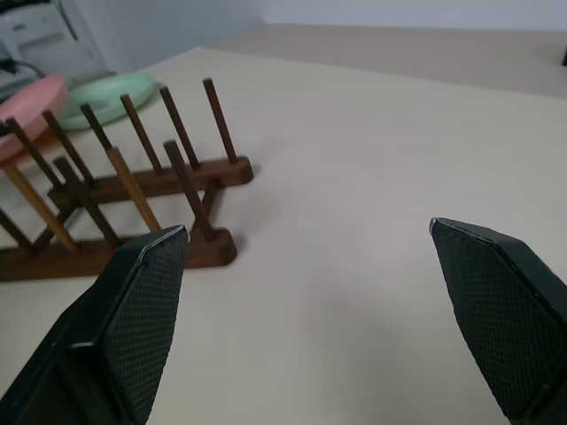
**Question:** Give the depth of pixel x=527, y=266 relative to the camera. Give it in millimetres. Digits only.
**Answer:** 67

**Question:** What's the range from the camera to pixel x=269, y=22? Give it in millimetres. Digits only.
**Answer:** 826

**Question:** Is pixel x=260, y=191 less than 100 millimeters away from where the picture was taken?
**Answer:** No

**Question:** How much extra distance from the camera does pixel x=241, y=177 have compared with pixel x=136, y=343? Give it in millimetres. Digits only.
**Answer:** 239

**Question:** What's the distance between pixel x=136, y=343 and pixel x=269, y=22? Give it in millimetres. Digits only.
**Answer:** 896

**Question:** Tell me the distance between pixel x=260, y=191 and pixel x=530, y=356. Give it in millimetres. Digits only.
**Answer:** 251

